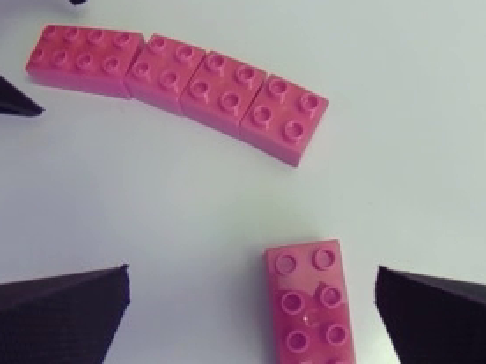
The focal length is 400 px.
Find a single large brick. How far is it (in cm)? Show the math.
Location: (317, 315)
Endpoints: (271, 322), (350, 312)
Size in the image = sqrt((350 - 271)^2 + (322 - 312)^2) = 80 px
Physical size ≈ 3.2 cm
Distance from the camera = focal length * physical size / size in the image = 400 * 3.2 / 80 = 16.0 cm
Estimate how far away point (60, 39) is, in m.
0.192
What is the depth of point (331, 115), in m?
0.202
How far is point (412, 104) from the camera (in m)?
0.205
